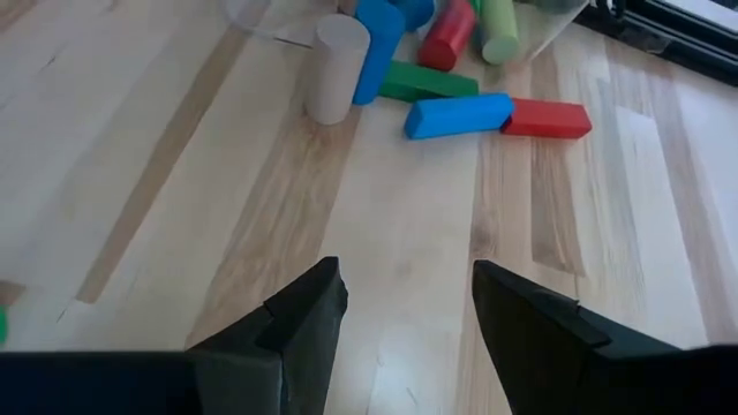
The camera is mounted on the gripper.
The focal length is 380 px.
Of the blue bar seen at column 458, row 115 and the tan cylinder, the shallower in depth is the tan cylinder.
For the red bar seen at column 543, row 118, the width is 27mm.
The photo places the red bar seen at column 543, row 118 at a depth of 280mm.
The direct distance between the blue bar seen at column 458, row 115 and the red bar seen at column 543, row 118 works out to 77mm.
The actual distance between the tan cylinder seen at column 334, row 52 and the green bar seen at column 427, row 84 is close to 89mm.
